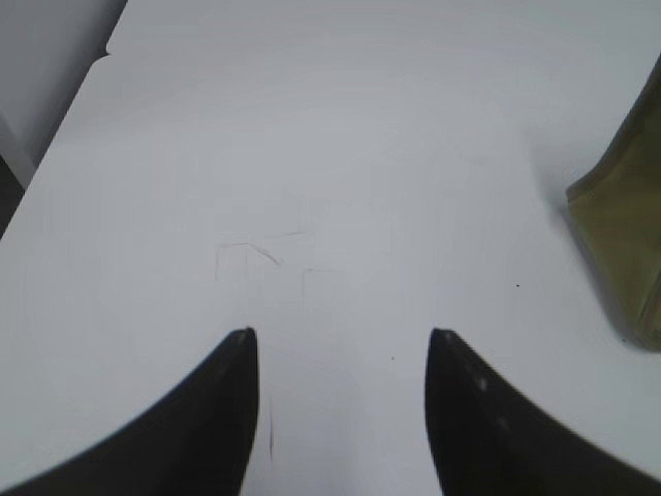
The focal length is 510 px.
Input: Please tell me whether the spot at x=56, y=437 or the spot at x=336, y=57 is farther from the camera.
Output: spot at x=336, y=57
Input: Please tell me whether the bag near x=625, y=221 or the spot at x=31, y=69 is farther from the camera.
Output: spot at x=31, y=69
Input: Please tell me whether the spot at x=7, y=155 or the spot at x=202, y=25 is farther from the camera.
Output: spot at x=202, y=25
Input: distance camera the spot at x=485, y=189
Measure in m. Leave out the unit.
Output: 0.468
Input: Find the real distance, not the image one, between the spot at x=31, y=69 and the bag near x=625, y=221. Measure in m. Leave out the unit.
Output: 0.596
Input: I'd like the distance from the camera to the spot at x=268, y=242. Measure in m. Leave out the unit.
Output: 0.437
